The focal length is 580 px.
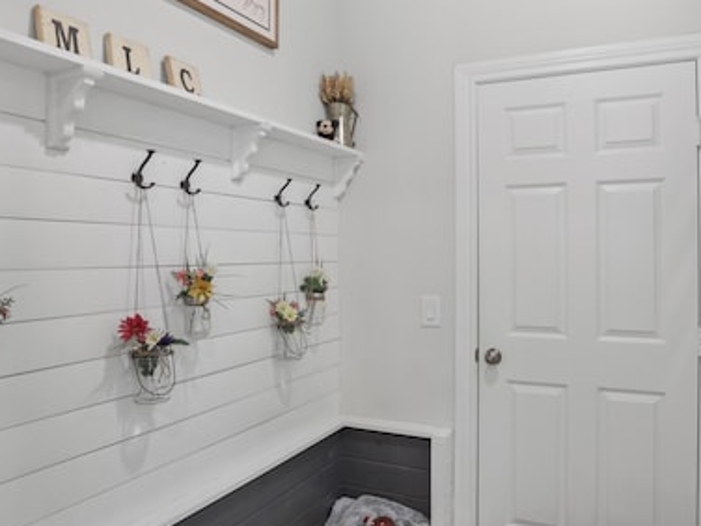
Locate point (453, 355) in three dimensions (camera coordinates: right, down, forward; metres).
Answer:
(0.44, 0.39, 2.44)

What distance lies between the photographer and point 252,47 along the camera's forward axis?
216cm

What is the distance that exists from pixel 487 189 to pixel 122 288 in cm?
148

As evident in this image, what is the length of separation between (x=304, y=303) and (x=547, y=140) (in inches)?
46.2

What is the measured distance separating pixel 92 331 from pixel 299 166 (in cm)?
113

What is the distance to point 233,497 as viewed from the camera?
1.91 m

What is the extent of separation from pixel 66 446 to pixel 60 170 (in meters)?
0.67

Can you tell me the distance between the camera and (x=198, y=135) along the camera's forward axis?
1847mm

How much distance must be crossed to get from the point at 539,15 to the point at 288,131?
112cm

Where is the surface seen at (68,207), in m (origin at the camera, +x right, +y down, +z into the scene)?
(-0.69, -0.13, 1.45)

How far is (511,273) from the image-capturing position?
2350 millimetres

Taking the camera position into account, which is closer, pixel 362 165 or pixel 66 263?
pixel 66 263

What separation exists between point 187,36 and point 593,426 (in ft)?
6.59

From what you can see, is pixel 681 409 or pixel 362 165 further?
pixel 362 165

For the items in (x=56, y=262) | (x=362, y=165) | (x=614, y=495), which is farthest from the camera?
(x=362, y=165)

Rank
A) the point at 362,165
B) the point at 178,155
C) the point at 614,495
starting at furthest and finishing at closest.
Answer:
1. the point at 362,165
2. the point at 614,495
3. the point at 178,155

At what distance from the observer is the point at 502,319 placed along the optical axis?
7.76ft

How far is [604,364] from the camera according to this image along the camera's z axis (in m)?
2.19

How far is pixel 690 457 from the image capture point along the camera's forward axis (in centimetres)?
206

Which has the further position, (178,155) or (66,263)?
(178,155)

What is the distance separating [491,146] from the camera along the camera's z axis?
2385mm

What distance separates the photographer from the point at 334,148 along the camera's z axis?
2.37m

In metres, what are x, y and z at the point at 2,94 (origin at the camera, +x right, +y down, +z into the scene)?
(-0.76, -0.37, 1.31)
